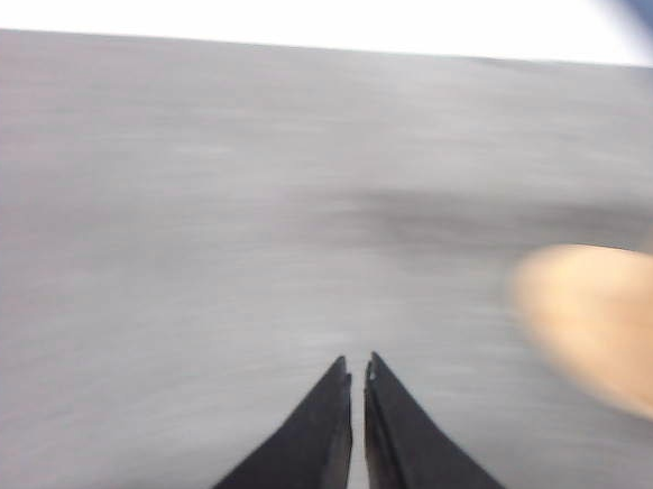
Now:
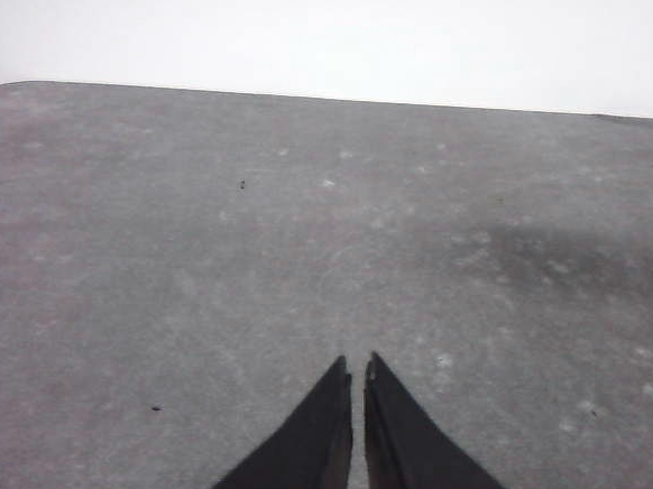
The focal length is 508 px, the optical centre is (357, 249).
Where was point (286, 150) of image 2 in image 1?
[163, 111]
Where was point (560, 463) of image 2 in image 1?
hidden
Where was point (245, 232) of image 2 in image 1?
[124, 215]
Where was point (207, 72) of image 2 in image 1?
[64, 16]
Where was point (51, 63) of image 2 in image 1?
out of view
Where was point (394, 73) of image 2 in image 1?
[275, 16]
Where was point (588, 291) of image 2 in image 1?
[457, 252]
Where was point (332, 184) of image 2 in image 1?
[216, 151]
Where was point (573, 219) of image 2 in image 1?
[448, 177]
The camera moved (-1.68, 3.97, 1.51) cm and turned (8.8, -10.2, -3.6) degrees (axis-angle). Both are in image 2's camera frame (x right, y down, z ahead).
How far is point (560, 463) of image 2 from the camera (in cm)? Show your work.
In image 1: hidden, so can't triangulate
Depth by eye ~ 24.0 cm
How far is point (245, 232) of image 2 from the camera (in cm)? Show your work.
In image 1: (124, 215)
Lens distortion: small
Without the rotation = (124, 215) rotated by (-8.8, 10.2, 3.6) degrees = (226, 282)
Shift in y = 282 - 232 = 50 px
Pixels from centre = 282 - 249 = 33 px
Depth = (focal length * move down - pixels from centre * move ahead) / shift = (508 * 3.97 - 33 * 1.51) / 50 = (2016.76 - 49.83) / 50 = 1966.93 / 50 = 39.3 cm
